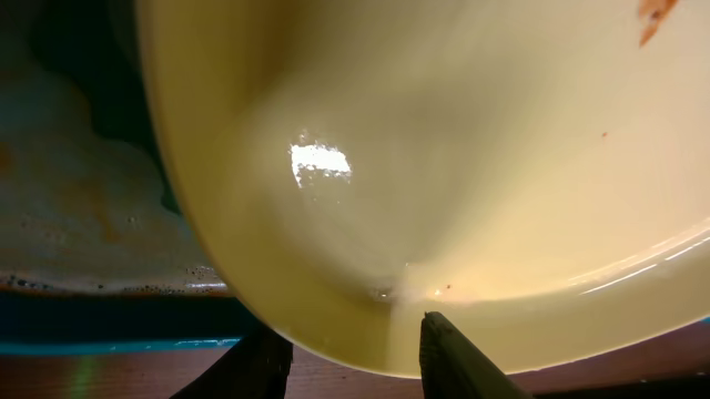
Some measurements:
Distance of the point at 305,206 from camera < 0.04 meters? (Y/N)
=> N
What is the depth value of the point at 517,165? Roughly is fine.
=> Approximately 9 centimeters
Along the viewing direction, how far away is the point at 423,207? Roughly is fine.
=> Approximately 9 centimeters
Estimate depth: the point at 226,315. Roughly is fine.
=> Approximately 11 centimeters
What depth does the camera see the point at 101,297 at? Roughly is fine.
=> Approximately 10 centimeters
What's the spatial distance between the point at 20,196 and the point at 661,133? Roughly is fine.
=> Approximately 15 centimeters
